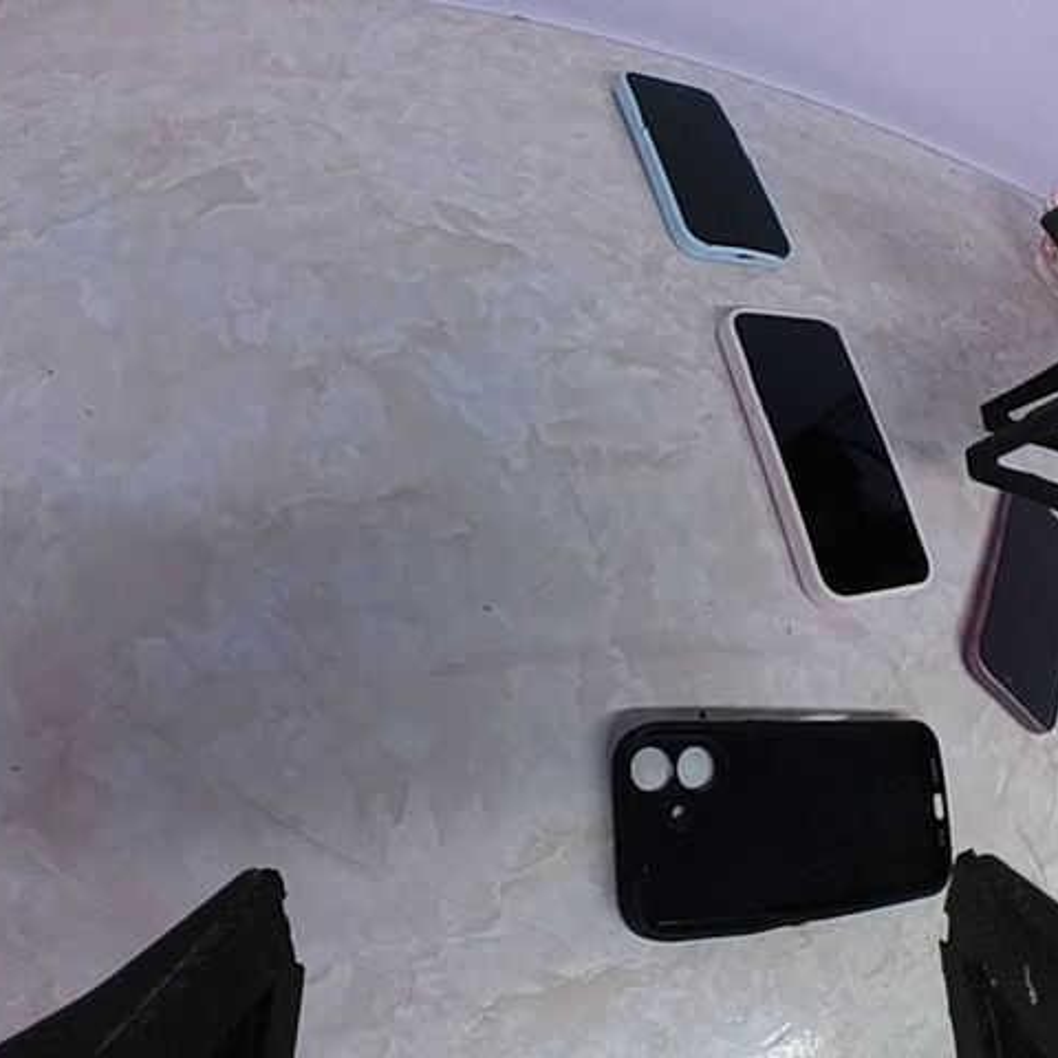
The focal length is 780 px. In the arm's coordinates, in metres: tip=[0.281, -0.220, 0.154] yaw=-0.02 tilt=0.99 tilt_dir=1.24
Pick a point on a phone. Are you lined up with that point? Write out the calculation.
Phone: pixel (721, 219)
Going straight down, the gripper lands at: (416, 900)
Gap right in the image ≈ 0.128 m
Gap up in the image ≈ 0.326 m
Image right, in the arm's axes = (cos(yaw), sin(yaw)) = (cos(-0.02), sin(-0.02)) = (1.000, -0.020)
Image up, in the arm's axes = (-sin(yaw), cos(yaw)) = (0.020, 1.000)
Move = gap right * image right + gap up * image up = 0.128 * (1.000, -0.020) + 0.326 * (0.020, 1.000) = (0.135, 0.323) m
Target = tip + move = (0.281, -0.220) + (0.135, 0.323) = (0.416, 0.103) m
Distance to move = sqrt(0.135^2 + 0.323^2) = 0.350 m
Lined up (within 0.02 m)? 0.350 >= 0.02, so no
